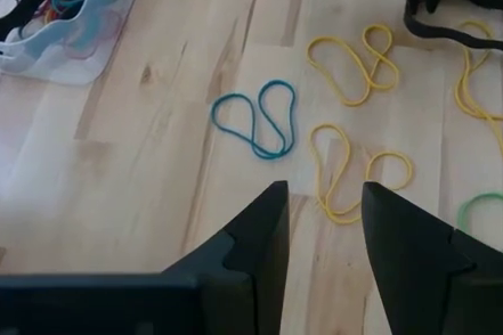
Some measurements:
(1) from the fingertips, is the black strip near [17, 19] under 19 cm away
True or false?
Solution: false
